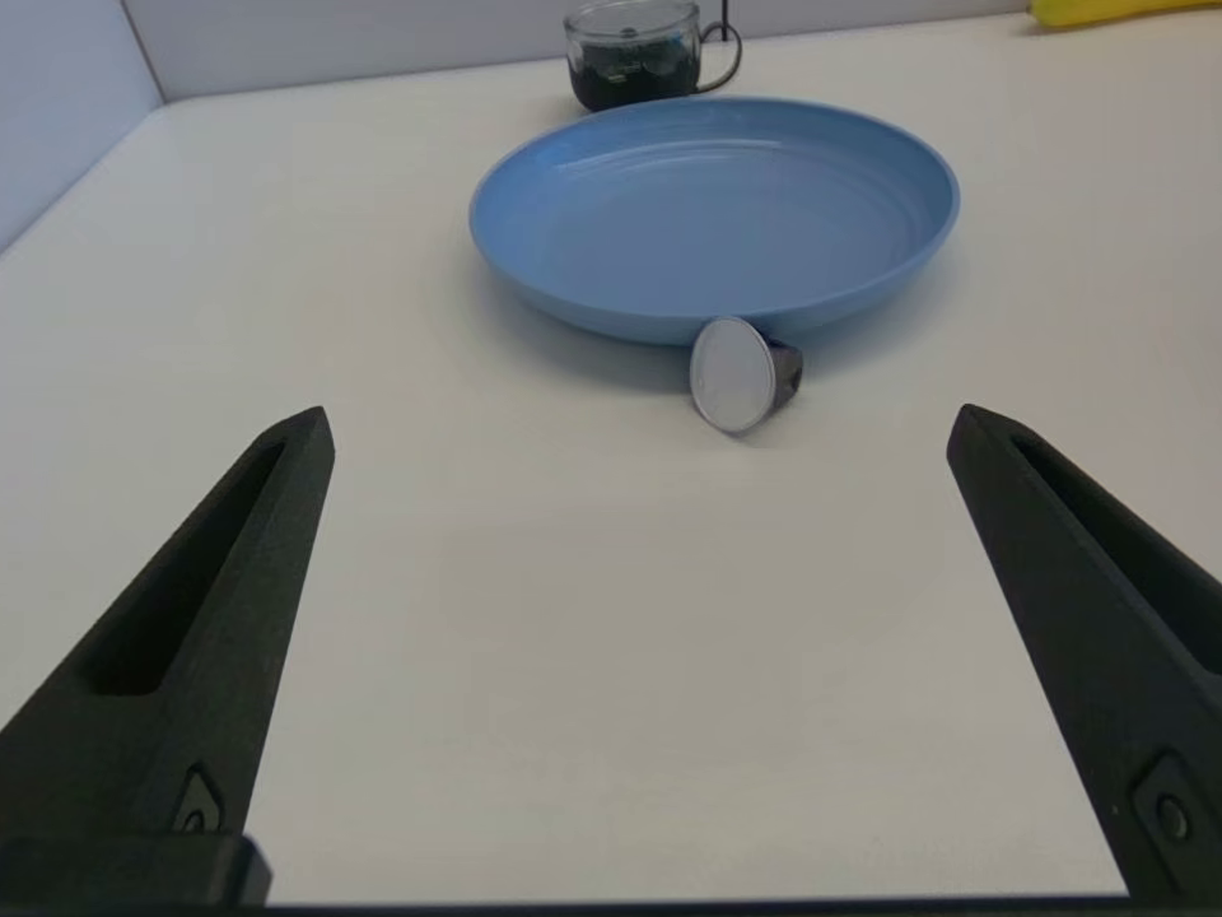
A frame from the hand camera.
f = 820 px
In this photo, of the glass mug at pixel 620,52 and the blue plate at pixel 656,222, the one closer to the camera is the blue plate.
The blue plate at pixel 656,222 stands 2.9 cm high.
